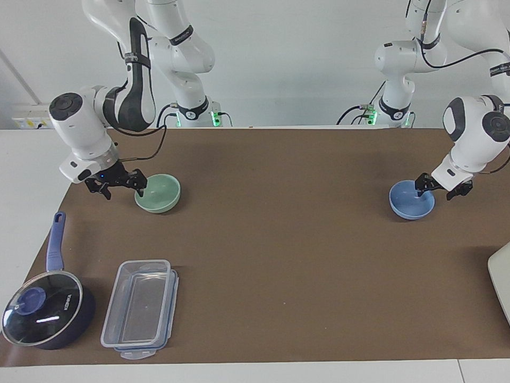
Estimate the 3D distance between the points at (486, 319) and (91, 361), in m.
0.992
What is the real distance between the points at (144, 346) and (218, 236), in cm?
33.2
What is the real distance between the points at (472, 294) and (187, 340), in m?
0.758
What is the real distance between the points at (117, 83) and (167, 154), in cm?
42.9
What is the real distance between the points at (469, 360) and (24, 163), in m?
1.483
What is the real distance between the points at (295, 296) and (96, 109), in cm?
67.0
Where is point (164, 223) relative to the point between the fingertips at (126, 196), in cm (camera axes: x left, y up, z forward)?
-10.1, -8.3, 3.3
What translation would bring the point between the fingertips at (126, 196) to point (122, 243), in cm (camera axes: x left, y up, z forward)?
0.7, -13.9, -0.7
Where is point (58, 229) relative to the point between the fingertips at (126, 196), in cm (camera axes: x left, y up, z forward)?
13.4, -8.8, -9.3
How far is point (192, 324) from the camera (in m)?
0.832
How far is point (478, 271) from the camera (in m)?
0.930
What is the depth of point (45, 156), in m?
1.146
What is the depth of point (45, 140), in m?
1.187
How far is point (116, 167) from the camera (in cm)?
83.4
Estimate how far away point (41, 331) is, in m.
0.799
